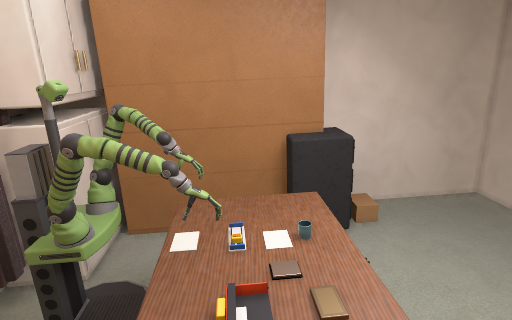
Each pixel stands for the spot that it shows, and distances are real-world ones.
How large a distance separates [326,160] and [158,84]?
5.635 feet

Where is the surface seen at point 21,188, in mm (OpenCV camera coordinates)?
(-1136, 138, 1531)

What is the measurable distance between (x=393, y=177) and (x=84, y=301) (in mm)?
3394

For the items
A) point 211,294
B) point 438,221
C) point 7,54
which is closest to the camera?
point 211,294

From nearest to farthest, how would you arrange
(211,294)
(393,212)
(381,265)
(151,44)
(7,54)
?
(211,294) → (7,54) → (381,265) → (151,44) → (393,212)

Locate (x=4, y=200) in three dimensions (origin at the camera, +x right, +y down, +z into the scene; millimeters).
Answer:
(-1848, 298, 2322)

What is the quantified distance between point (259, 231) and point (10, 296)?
217.3cm

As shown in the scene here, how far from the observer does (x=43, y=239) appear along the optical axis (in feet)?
5.095

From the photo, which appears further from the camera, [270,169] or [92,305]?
[270,169]

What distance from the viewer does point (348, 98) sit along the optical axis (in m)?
3.532

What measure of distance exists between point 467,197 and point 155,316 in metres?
4.010

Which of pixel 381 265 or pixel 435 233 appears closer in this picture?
pixel 381 265

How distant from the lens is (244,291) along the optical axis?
3.979 ft

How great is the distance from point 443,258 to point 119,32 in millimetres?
3413

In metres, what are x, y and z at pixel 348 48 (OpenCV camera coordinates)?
(0.990, -1.193, 3.382)

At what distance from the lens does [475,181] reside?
3965 millimetres

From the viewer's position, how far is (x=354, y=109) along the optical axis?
3.573m

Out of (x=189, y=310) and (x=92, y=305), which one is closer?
(x=189, y=310)

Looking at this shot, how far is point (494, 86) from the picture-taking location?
3.632 meters

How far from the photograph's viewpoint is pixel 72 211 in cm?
142.9

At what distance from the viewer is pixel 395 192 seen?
3.910m

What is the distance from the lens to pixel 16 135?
2232 millimetres

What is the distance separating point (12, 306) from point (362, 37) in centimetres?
392.4
